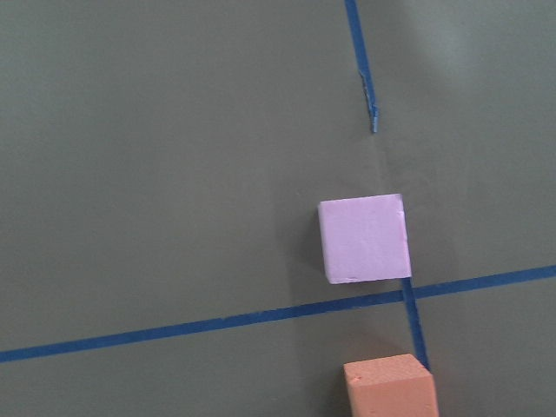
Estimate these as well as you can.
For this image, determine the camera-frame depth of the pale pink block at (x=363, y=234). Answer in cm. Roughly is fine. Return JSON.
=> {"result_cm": 30}
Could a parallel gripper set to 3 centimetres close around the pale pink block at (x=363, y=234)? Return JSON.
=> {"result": false}
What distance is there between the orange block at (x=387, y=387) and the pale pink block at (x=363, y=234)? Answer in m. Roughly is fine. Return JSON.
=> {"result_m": 0.11}
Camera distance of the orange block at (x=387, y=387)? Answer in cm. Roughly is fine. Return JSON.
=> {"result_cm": 30}
